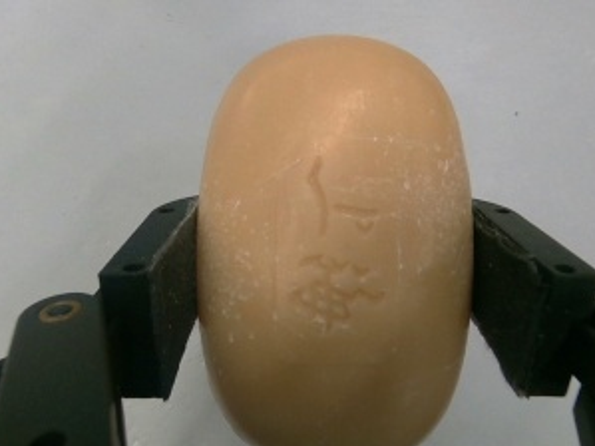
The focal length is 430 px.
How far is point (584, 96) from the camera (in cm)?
17.1
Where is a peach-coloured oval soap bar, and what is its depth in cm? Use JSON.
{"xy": [335, 216], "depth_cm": 7.1}
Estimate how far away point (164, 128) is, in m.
0.167
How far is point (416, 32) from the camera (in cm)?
17.2
